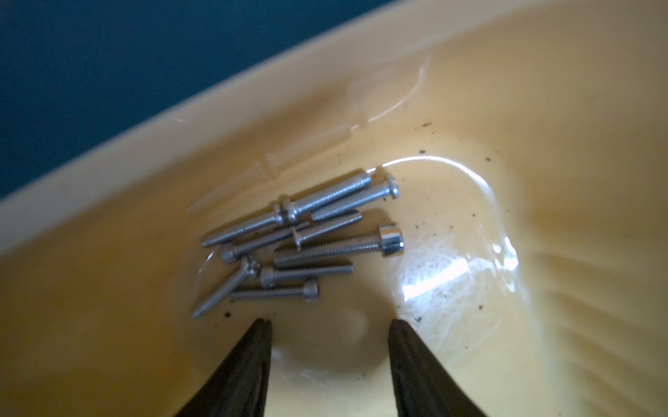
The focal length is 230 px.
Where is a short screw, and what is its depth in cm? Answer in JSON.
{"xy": [249, 270], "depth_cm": 8.9}
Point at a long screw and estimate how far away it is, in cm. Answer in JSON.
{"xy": [302, 235], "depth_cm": 8.7}
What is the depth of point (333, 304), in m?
0.093
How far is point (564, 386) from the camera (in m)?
0.093
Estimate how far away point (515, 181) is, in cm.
8.4
